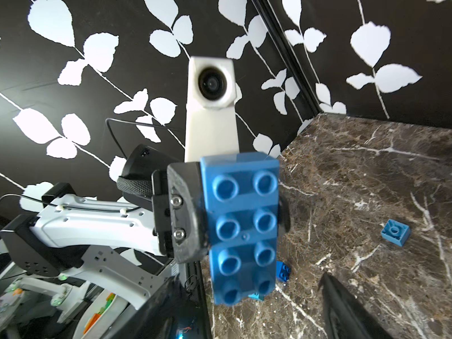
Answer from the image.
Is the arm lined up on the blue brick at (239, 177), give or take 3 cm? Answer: Nope
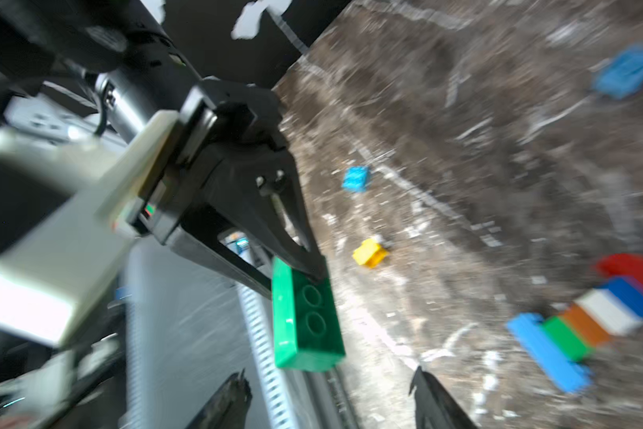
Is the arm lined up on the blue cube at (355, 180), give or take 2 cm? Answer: Nope
